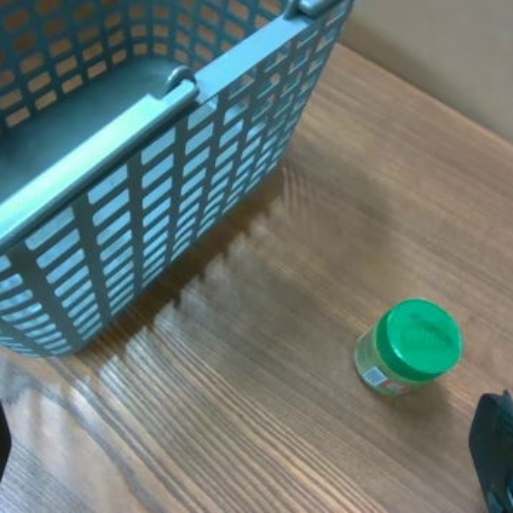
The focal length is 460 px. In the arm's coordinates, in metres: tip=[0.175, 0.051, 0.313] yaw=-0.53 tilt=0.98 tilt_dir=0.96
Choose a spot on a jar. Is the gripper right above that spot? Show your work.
Jar: at (409, 348)
Where the gripper would land: (187, 492)
Offset right in the picture ≈ 0.169 m
Offset up in the picture ≈ 0.105 m
Picture right, in the arm's axes = (cos(yaw), sin(yaw)) = (cos(-0.53), sin(-0.53)) = (0.863, -0.506)
Picture up, in the arm's axes = (-sin(yaw), cos(yaw)) = (0.506, 0.863)
Move = offset right * picture right + offset up * picture up = 0.169 * (0.863, -0.506) + 0.105 * (0.506, 0.863) = (0.199, 0.005) m
Goal = tip + move = (0.175, 0.051) + (0.199, 0.005) = (0.374, 0.056) m
Distance to move = sqrt(0.199^2 + 0.005^2) = 0.199 m
Lined up (within 0.02 m)? 0.199 >= 0.02, so no
